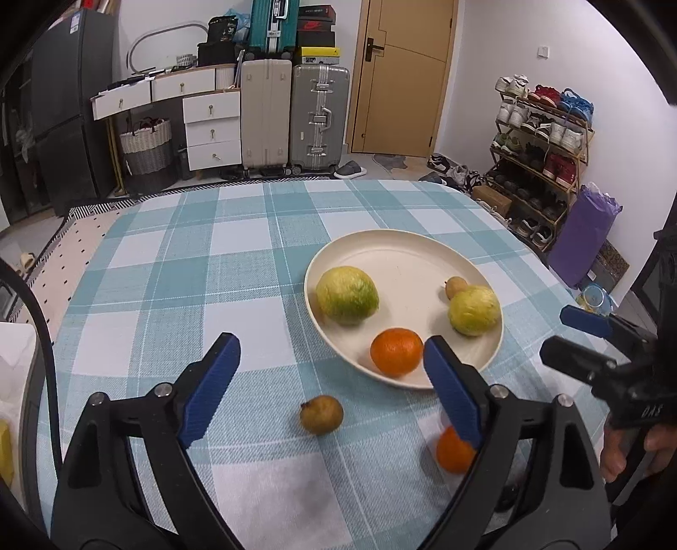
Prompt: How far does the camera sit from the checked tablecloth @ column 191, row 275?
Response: Somewhere near 32.1cm.

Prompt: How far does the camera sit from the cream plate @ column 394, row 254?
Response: Somewhere near 37.9cm.

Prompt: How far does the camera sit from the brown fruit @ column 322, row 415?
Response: Somewhere near 17.8cm.

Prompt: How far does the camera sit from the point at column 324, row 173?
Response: Somewhere near 202.7cm.

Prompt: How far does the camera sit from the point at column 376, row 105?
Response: Somewhere near 252.7cm.

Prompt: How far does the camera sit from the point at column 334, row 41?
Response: Somewhere near 159.2cm.

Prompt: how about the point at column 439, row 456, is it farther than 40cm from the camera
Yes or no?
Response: No.

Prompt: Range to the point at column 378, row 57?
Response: Depth: 212.2cm.

